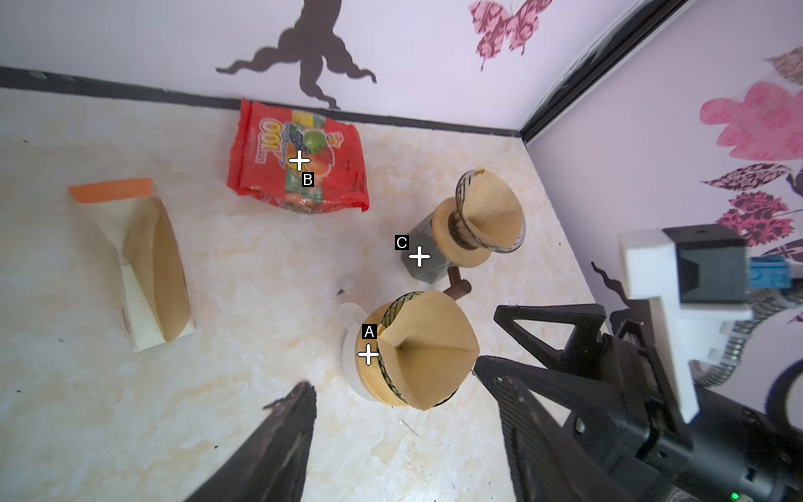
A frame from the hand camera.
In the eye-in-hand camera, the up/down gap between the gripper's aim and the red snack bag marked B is 0.003 m up.
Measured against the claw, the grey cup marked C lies right.
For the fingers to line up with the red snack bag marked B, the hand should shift 0.144 m to the left.
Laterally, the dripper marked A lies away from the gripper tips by 0.036 m to the left.
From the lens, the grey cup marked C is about 0.420 m away.
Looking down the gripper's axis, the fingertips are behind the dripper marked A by 0.146 m.
